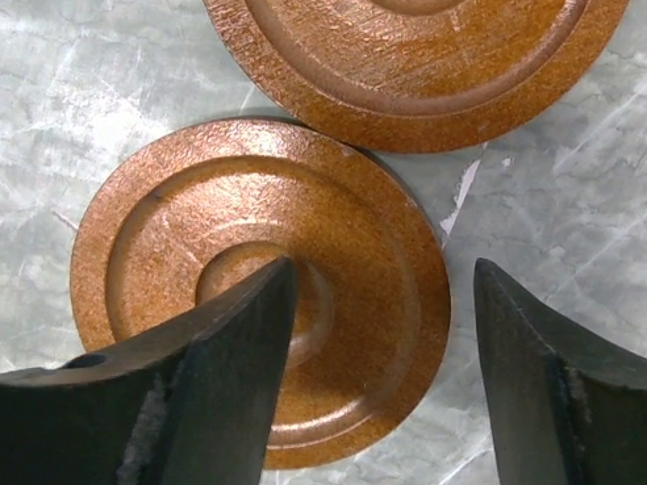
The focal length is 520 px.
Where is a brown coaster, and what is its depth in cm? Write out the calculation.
Location: (221, 197)
Edge pixels: (110, 177), (429, 384)
Apparent span = √((429 − 110)² + (384 − 177)²) = 380 px
Real span ≈ 11.0 cm
Distance = focal length × real span ÷ apparent span = 520 × 11.0 ÷ 380 = 15.1 cm
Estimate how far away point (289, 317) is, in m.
0.145
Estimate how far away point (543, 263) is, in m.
0.156
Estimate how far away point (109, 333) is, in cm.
15.3
